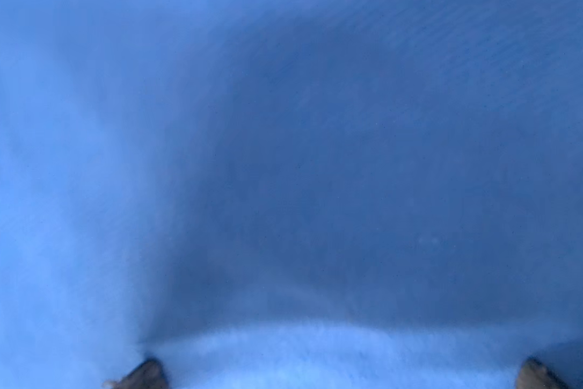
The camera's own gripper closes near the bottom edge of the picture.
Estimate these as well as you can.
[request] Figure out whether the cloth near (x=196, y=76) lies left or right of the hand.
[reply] Left.
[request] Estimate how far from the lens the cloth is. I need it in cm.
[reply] 7.7 cm.
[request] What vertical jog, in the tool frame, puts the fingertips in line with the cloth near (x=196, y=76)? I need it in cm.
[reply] Up by 7.1 cm.
